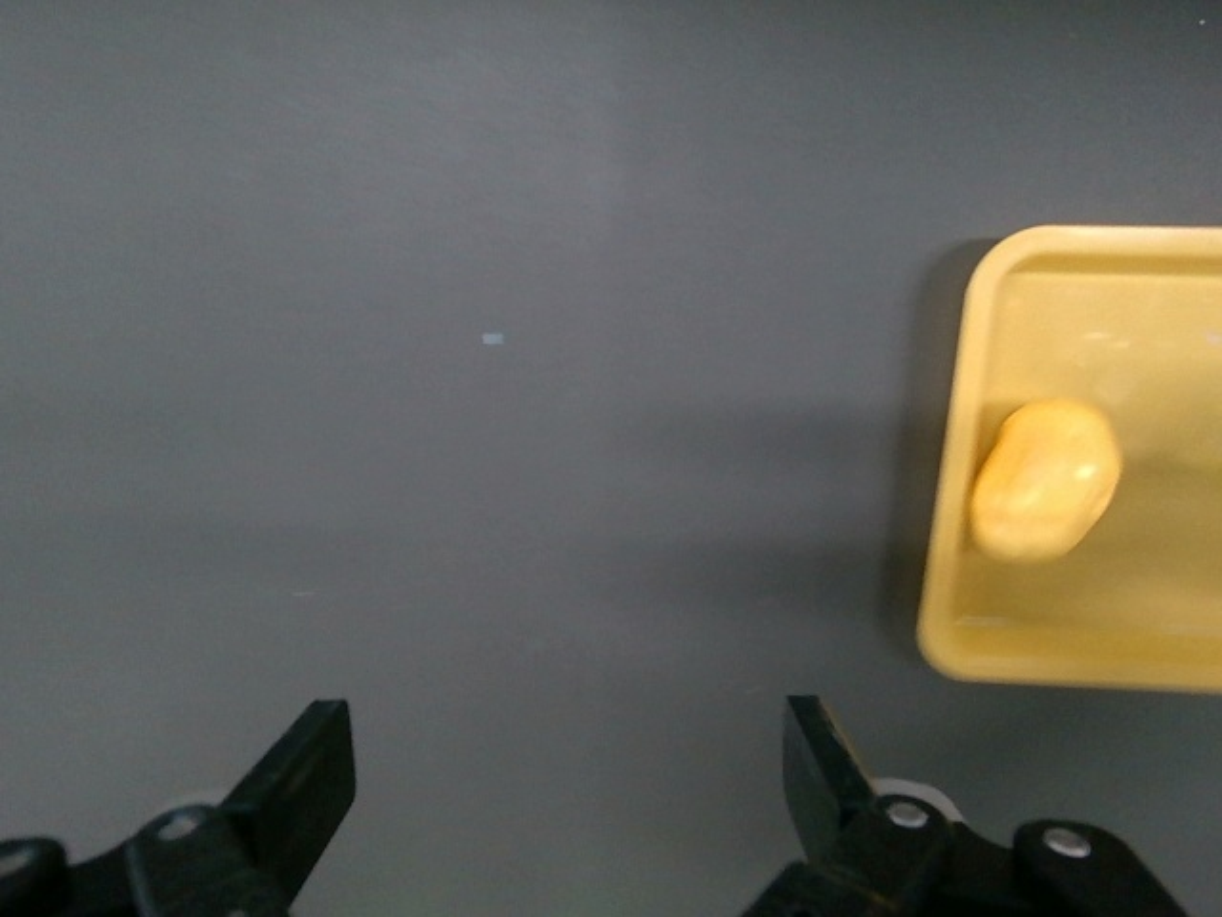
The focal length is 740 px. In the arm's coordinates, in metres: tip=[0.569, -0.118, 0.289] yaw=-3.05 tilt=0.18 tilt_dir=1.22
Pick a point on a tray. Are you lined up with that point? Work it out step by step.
Tray: at (1070, 575)
Going straight down, the gripper lands at: (636, 449)
Error right in the image ≈ 0.267 m
Error up in the image ≈ -0.082 m
Image right, in the arm's axes = (cos(yaw), sin(yaw)) = (cos(-3.05), sin(-3.05)) = (-0.996, -0.091)
Image up, in the arm's axes = (-sin(yaw), cos(yaw)) = (0.091, -0.996)
Move = error right × image right + error up × image up = 0.267 × (-0.996, -0.091) + (-0.082) × (0.091, -0.996) = (-0.273, 0.057) m
Goal = tip + move = (0.569, -0.118) + (-0.273, 0.057) = (0.296, -0.061) m
Distance to move = √((-0.273)² + 0.057²) = 0.279 m
Lined up (within 0.02 m)? 0.279 ≥ 0.02, so no
